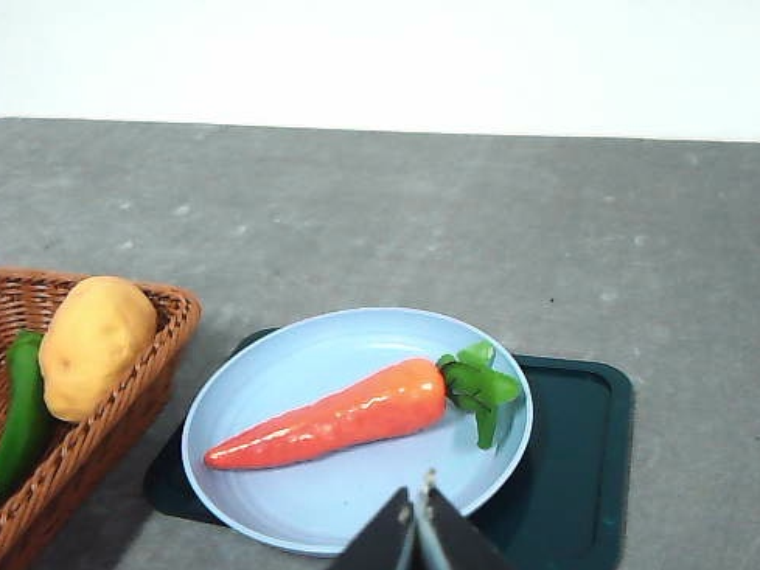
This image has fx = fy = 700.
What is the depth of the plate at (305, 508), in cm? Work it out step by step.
True size: about 19.6 cm
Opposite edges: (188, 478), (522, 374)
Apparent size = sqrt((522 - 188)^2 + (478 - 374)^2) = 350 px
Distance from the camera = focal length * true size / apparent size = 700 * 19.6 / 350 = 39.2 cm
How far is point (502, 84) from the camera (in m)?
0.728
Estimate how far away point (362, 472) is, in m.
0.397
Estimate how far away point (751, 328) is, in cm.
48.1
